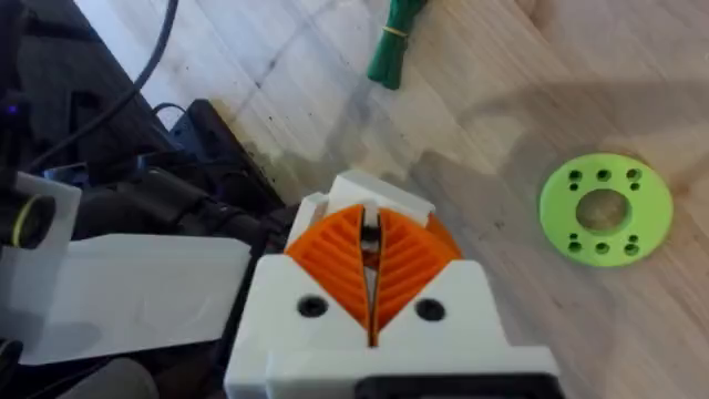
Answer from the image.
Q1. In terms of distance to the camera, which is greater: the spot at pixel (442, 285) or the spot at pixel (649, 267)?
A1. the spot at pixel (649, 267)

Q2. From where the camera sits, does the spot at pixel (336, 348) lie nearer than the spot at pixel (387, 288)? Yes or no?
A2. yes

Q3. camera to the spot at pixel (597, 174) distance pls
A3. ~311 millimetres

